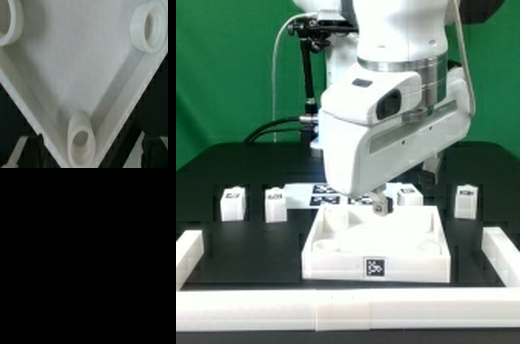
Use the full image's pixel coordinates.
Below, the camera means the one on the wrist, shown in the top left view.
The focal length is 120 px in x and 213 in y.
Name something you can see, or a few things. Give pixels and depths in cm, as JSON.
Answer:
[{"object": "socket", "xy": [81, 139], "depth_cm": 16.7}]

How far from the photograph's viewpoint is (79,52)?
15.2cm

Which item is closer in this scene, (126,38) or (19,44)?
(19,44)

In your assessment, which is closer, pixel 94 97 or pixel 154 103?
pixel 94 97

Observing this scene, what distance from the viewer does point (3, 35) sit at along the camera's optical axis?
0.429 ft

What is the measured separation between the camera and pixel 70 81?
15.4 cm

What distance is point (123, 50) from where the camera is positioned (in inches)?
6.39

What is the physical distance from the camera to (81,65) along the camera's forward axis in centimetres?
15.4

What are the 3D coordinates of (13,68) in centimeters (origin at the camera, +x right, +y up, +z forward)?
(-8.3, 0.9, 13.9)

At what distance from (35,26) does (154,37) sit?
149mm

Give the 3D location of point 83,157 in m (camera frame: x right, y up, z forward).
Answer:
(-0.002, -0.060, 0.169)

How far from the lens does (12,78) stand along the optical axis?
13.4 cm

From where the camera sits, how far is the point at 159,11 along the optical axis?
14.1 centimetres

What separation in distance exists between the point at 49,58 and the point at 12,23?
0.042m

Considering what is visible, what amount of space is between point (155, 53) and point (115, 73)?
0.178 ft

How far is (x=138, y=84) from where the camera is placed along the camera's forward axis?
0.521ft

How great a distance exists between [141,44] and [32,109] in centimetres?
14.1
